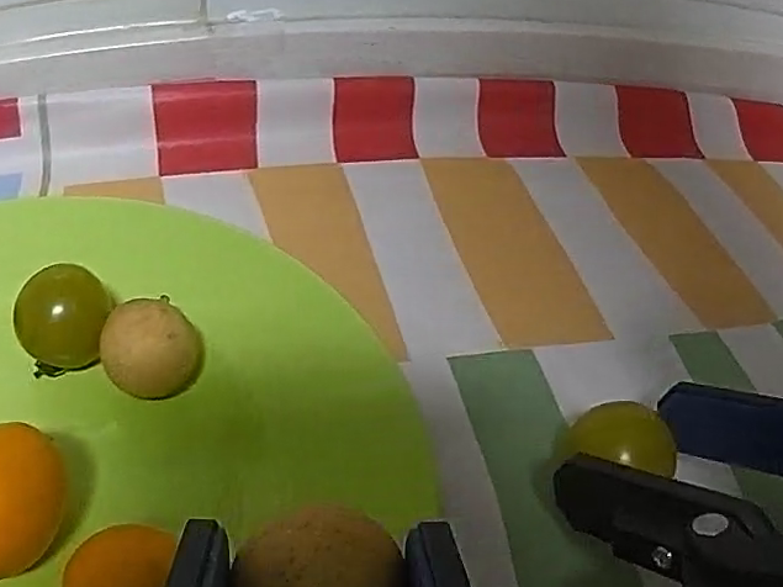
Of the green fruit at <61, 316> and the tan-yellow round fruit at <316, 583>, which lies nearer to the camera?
the tan-yellow round fruit
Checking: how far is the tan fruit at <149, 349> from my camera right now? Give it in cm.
18.1 centimeters
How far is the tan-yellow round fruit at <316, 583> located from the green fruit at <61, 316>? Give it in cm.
11.0 centimeters
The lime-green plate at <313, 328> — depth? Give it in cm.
19.7 centimeters
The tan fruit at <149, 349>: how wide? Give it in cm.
2.7 centimeters
